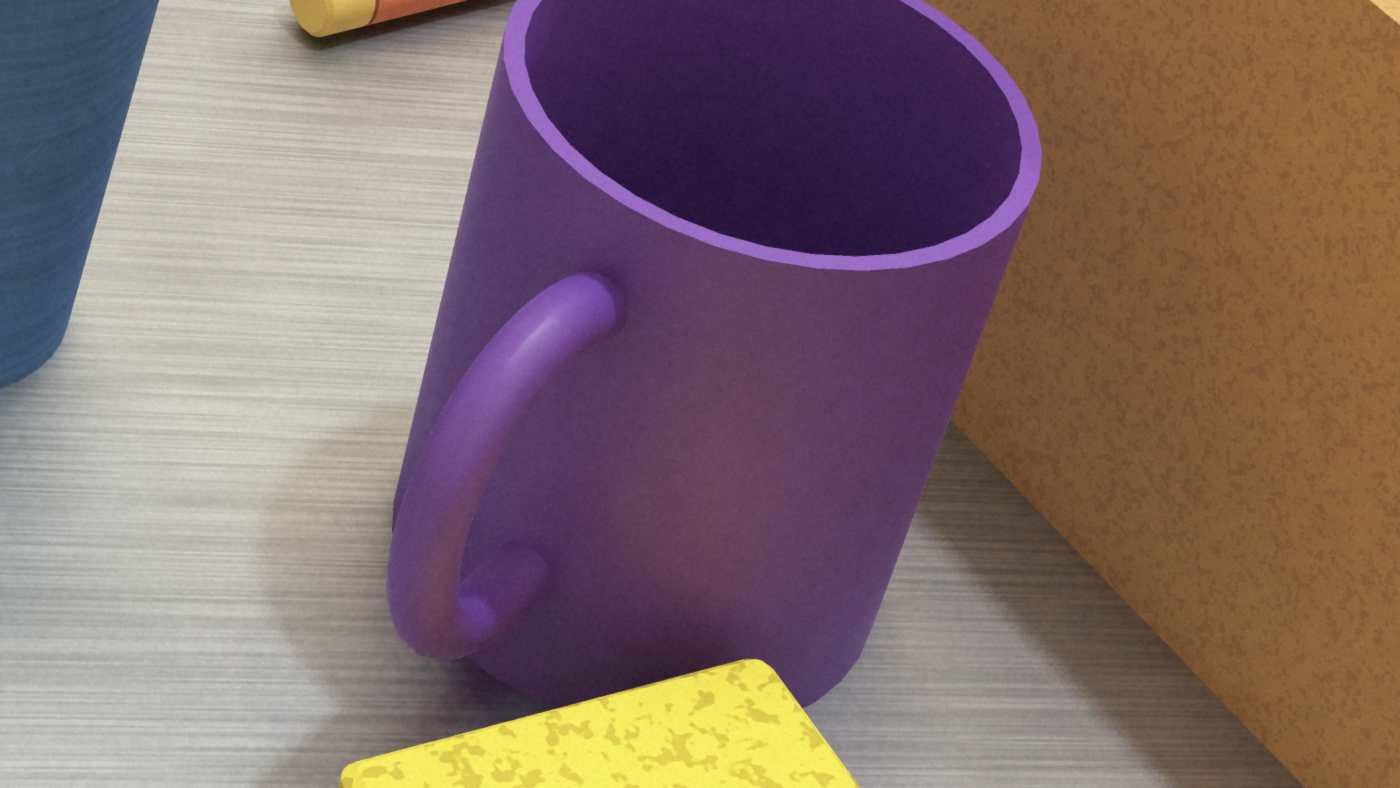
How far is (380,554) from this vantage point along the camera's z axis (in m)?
0.518

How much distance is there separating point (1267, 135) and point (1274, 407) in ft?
0.141

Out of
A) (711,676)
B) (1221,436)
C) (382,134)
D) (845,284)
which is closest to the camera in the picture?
(845,284)

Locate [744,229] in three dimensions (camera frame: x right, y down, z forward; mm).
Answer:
(7, -27, 535)

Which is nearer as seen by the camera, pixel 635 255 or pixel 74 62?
pixel 635 255

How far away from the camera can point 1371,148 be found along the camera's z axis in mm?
484

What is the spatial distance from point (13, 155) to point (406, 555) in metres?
0.094

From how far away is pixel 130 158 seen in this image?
1.898 ft

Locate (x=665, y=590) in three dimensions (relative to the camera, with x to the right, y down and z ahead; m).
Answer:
(-0.005, 0.029, 0.483)

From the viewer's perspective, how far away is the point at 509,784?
0.454 metres

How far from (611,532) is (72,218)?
10.1 centimetres

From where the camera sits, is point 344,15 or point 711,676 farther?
point 344,15

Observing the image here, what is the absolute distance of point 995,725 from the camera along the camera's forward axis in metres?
0.521

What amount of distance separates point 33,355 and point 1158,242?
0.180 meters

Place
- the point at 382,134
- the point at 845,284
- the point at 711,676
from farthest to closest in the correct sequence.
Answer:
the point at 382,134, the point at 711,676, the point at 845,284

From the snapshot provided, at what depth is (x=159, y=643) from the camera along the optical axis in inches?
19.40

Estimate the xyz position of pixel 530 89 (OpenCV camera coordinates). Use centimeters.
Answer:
(-2.4, -4.2, 46.1)

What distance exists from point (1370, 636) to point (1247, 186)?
71mm

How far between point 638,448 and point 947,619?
9.0 centimetres

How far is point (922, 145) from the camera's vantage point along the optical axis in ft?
1.668

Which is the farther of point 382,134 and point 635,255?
point 382,134

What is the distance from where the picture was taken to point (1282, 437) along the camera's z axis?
1.681 ft

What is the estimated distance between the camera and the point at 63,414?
1.724 ft
